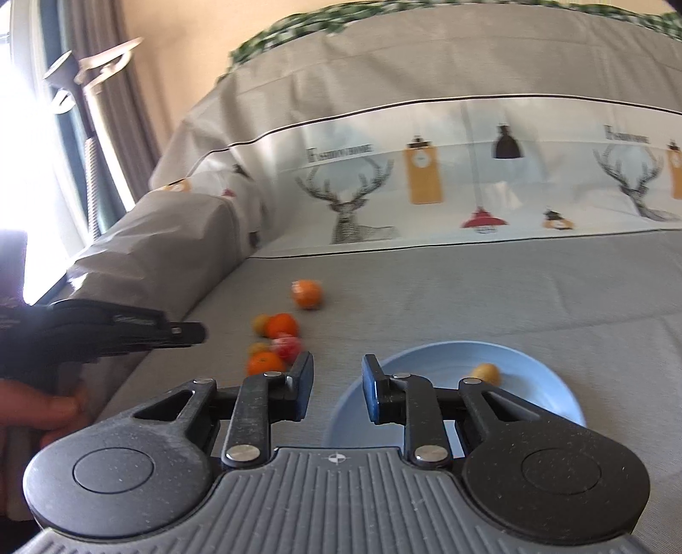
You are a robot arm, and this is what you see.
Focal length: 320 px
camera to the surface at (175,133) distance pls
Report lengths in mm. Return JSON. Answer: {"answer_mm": 648}
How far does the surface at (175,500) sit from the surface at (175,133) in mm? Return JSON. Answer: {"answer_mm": 824}
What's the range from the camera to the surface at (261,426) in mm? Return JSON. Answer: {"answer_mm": 68}
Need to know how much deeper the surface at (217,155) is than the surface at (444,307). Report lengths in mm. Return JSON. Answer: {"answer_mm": 269}
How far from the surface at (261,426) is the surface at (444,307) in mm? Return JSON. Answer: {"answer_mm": 324}
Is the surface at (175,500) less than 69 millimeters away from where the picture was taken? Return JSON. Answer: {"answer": true}
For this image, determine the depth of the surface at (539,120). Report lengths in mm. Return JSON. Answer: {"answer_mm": 439}
